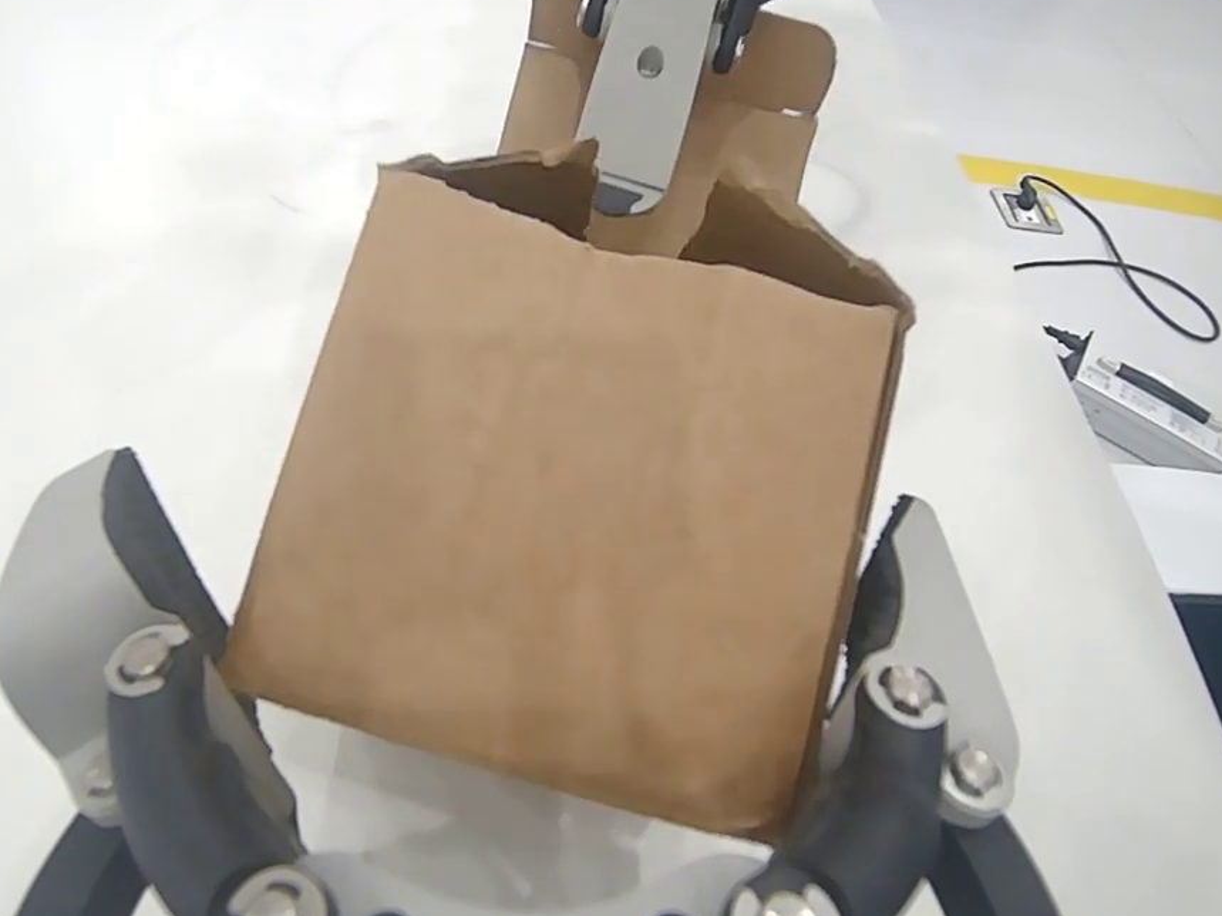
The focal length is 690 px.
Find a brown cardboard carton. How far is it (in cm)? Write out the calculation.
Position in the image: (564, 526)
Edges: (338, 305), (877, 465)
Span in the image = sqrt((877 - 338)^2 + (465 - 305)^2) = 562 px
Physical span ≈ 8.4 cm
Distance = focal length * physical span / span in the image = 690 * 8.4 / 562 = 10.3 cm
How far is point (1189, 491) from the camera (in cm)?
54.5
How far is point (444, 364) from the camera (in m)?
0.10
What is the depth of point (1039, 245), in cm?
126.0
